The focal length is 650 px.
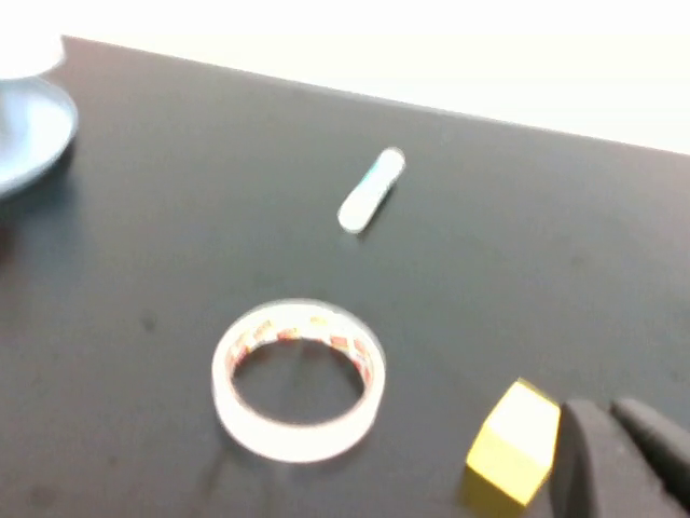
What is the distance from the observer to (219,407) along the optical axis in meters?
0.329

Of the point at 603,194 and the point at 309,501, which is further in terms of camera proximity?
the point at 603,194

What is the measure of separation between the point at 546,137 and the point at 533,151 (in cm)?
3.4

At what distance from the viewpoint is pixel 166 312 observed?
0.378 meters

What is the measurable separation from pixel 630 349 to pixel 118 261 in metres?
0.324

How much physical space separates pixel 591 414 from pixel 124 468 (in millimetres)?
252

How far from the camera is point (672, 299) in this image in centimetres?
45.8

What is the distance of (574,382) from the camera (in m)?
0.385

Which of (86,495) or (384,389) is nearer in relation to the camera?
(86,495)

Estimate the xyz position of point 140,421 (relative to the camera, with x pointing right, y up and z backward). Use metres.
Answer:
(-0.096, -0.076, -0.323)

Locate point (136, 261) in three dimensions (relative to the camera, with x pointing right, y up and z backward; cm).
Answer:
(-12.4, 0.4, -40.6)

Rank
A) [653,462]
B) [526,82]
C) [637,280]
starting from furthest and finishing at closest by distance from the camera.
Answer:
[526,82] > [637,280] > [653,462]

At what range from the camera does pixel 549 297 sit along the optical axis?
1.450 ft

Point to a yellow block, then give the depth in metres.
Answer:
(513,444), 0.306 metres

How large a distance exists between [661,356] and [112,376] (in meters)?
0.328

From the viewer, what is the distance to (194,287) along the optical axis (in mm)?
397

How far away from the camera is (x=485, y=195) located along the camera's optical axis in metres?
0.527

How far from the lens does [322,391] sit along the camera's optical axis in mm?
354
